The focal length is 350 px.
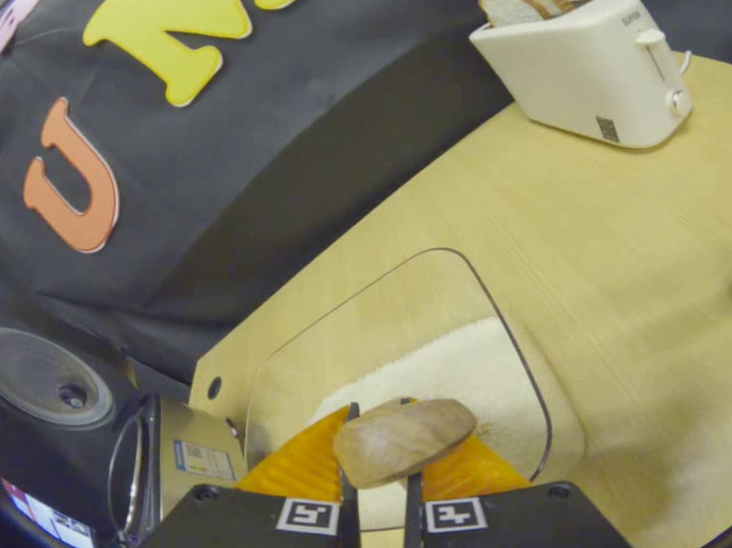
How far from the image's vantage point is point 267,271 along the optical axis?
2.095 ft

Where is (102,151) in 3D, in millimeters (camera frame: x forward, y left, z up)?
(428, 439, 237)

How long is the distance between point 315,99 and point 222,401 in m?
0.558

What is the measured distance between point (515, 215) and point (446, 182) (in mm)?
152

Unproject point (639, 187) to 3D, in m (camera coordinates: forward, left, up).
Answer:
(0.252, -0.261, 0.098)

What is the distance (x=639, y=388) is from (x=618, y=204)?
0.637 feet

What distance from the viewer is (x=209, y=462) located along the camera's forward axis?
24.8 cm

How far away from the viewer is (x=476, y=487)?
7.8 centimetres

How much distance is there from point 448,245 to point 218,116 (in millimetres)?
369

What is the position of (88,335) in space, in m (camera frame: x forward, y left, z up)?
(0.276, 0.291, -0.069)

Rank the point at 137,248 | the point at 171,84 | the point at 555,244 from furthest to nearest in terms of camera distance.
the point at 137,248, the point at 171,84, the point at 555,244

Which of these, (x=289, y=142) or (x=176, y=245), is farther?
(x=176, y=245)

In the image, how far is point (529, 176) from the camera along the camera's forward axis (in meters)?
0.370

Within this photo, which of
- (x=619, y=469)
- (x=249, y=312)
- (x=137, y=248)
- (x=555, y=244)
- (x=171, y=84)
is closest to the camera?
(x=619, y=469)

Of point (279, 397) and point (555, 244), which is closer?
point (555, 244)

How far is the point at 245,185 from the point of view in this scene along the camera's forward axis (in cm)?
49.6

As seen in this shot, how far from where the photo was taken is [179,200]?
506 mm

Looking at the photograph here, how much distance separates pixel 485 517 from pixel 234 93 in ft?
1.713

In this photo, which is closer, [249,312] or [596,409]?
[596,409]

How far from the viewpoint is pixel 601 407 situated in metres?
0.184

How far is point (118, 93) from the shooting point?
0.364 m

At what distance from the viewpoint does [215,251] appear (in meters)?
0.588
